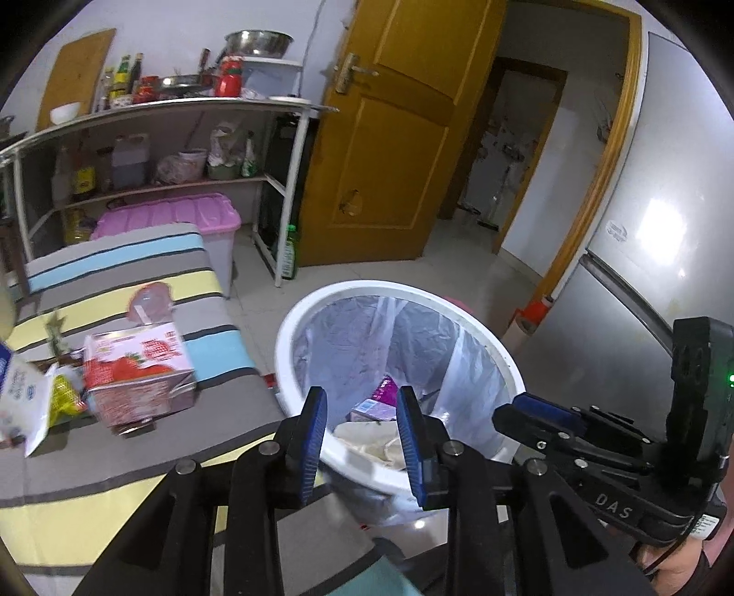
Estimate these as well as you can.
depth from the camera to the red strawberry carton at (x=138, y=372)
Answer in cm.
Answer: 12.3 centimetres
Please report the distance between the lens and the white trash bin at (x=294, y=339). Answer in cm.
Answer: 23.6 centimetres
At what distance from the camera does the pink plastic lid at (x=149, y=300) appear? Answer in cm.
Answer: 17.7 centimetres
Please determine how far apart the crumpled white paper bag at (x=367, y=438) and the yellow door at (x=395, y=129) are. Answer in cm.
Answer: 121.6 centimetres
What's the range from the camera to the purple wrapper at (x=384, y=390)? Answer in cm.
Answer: 38.2 centimetres
